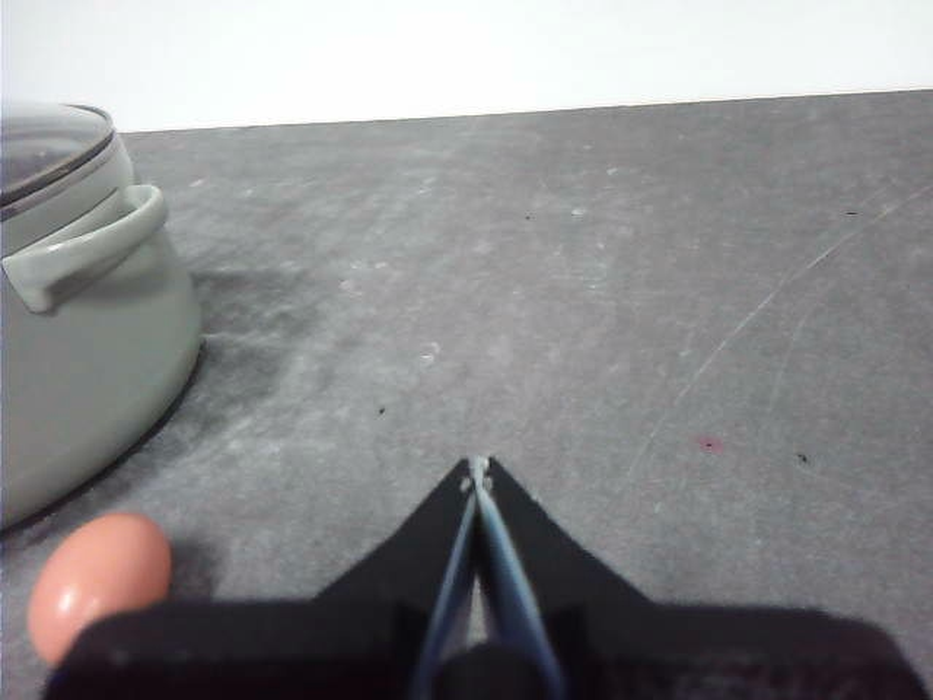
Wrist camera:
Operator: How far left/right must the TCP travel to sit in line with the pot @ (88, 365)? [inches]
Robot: Looks like 6.5 inches left.
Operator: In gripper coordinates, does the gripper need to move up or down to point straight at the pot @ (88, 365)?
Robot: Move the gripper down.
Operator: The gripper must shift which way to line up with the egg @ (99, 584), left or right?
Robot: Left, that's it.
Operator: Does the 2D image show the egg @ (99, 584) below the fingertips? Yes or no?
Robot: Yes.
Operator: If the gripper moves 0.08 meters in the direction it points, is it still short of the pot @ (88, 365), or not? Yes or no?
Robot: Yes
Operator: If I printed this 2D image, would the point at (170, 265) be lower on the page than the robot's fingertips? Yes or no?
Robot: No.
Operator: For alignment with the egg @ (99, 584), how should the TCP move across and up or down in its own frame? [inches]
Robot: Go 5.0 inches left and 3.3 inches down.
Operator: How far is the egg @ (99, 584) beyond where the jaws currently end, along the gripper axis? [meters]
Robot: Approximately 0.065 meters.
